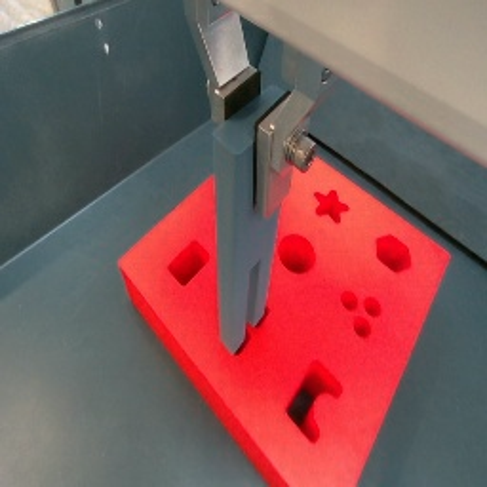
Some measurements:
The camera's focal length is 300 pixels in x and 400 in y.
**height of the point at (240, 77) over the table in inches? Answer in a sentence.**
It's 8.1 inches up.

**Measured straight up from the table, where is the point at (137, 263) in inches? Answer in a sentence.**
Its height is 2.0 inches.

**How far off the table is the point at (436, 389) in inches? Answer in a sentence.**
It's 0.0 inches up.

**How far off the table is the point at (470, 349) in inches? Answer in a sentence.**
It's 0.0 inches up.

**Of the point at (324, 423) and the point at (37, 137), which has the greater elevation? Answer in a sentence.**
It's the point at (37, 137).

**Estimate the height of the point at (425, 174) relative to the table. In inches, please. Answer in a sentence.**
It's 1.4 inches up.

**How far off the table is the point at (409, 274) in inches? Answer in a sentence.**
Its height is 1.9 inches.

